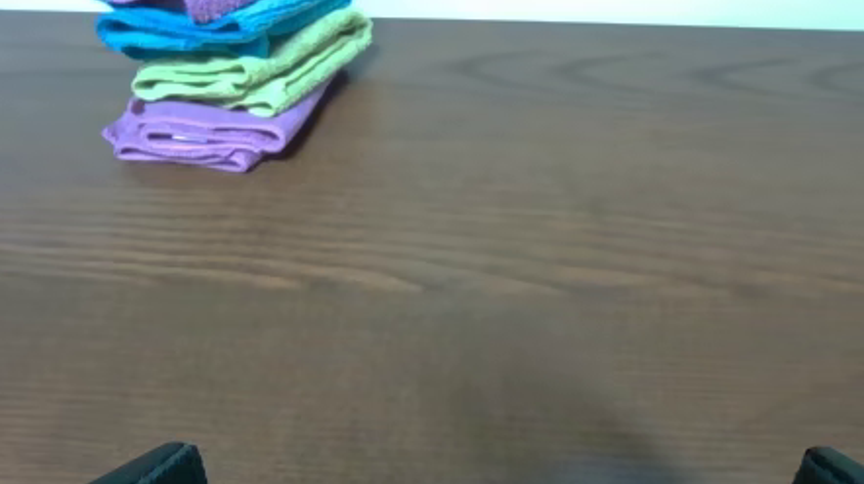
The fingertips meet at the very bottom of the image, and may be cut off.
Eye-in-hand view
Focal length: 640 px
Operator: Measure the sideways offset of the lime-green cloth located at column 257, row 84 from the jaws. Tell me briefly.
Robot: About 14.9 centimetres left, I think.
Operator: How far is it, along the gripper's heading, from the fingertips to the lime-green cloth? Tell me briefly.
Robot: 33.4 centimetres along the approach axis.
